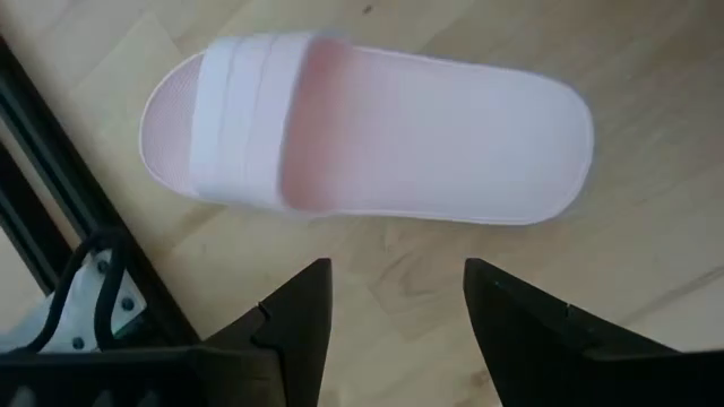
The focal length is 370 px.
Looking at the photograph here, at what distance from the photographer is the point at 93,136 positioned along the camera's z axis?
0.253 metres

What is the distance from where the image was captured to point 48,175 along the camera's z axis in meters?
0.243

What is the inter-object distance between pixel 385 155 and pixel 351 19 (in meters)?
0.084

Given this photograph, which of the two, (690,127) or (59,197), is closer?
(690,127)

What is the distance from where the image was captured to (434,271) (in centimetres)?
21.2

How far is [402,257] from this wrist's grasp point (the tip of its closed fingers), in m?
0.106

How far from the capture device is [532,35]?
19.1 centimetres

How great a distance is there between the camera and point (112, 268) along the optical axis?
21.5cm

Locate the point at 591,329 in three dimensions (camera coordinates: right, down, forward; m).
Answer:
(0.039, 0.021, 0.062)

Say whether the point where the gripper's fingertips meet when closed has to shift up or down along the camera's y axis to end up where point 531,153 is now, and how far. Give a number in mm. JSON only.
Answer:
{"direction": "up", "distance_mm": 45}

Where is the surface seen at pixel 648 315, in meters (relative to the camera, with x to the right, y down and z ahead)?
(0.149, 0.057, 0.191)

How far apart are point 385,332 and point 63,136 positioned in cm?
25.7

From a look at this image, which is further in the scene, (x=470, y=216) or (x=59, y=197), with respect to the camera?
(x=59, y=197)

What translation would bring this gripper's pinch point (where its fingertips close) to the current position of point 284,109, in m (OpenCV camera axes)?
(-0.045, -0.062, 0.051)

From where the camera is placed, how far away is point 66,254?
0.840 ft

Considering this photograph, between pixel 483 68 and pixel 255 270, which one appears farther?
pixel 255 270

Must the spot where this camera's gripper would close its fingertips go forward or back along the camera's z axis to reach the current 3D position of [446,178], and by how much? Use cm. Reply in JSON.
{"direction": "forward", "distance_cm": 7.6}

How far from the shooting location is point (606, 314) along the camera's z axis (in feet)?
0.641

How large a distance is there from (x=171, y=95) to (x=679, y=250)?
0.937ft

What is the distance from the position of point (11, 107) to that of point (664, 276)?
41.1cm

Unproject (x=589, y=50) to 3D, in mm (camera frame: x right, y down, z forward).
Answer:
(116, -81, 186)

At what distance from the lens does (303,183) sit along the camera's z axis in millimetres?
180

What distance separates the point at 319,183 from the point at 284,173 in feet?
0.085

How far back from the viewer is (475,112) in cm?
17.9

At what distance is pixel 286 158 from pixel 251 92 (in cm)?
3.7
